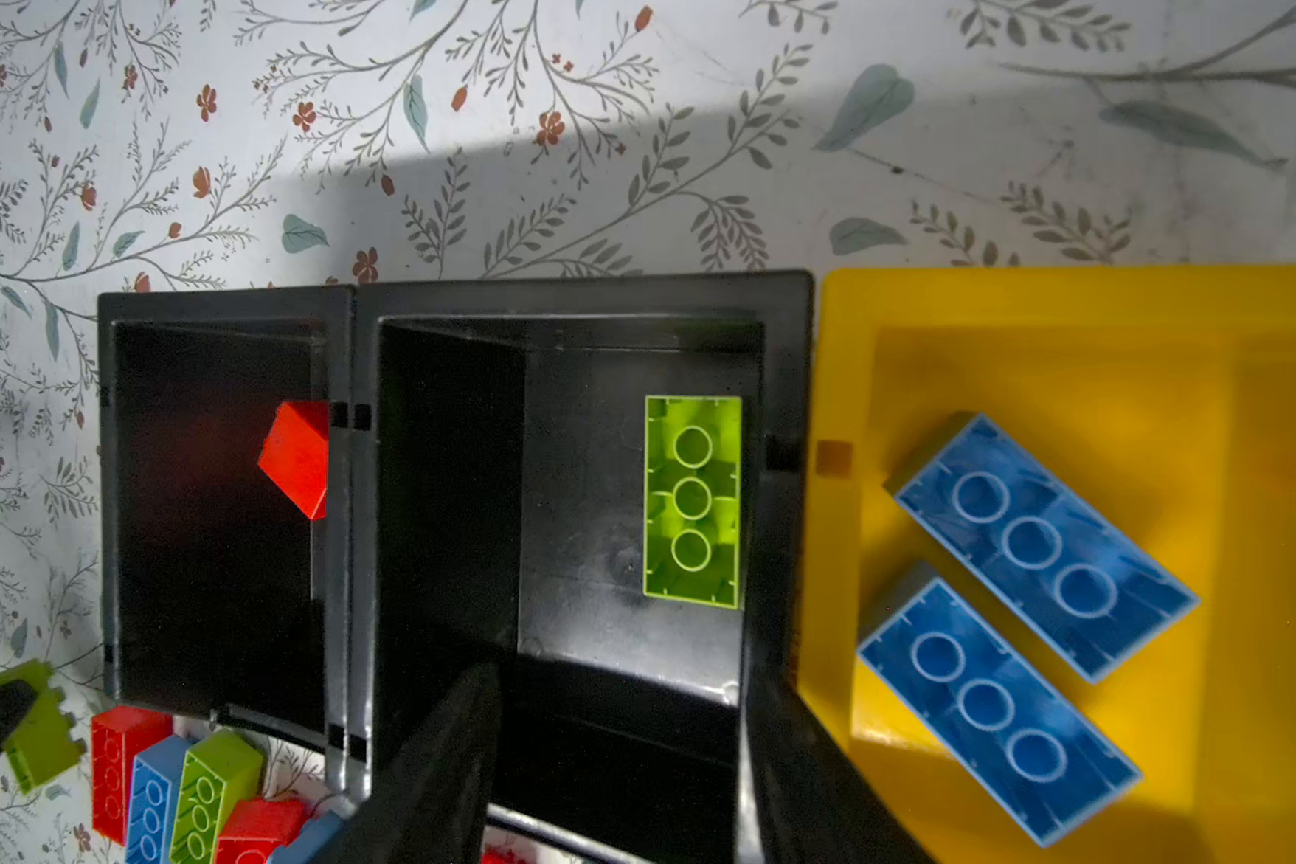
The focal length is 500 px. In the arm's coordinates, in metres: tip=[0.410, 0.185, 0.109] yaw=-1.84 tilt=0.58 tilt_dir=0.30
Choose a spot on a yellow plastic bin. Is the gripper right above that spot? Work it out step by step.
Yellow plastic bin: pixel (1015, 301)
Going straight down, the gripper lands at: (703, 582)
Error right in the image: about 0.067 m
Error up in the image: about 0.069 m
Image right, in the arm's axes = (cos(yaw), sin(yaw)) = (cos(-1.84), sin(-1.84)) = (-0.266, -0.964)
Image up, in the arm's axes = (-sin(yaw), cos(yaw)) = (0.964, -0.266)
Move = error right * image right + error up * image up = 0.067 * (-0.266, -0.964) + 0.069 * (0.964, -0.266) = (0.049, -0.083) m
Target = tip + move = (0.410, 0.185) + (0.049, -0.083) = (0.459, 0.102) m
Distance to move = sqrt(0.049^2 + (-0.083)^2) = 0.096 m
Lined up (within 0.02 m)? 0.096 >= 0.02, so no
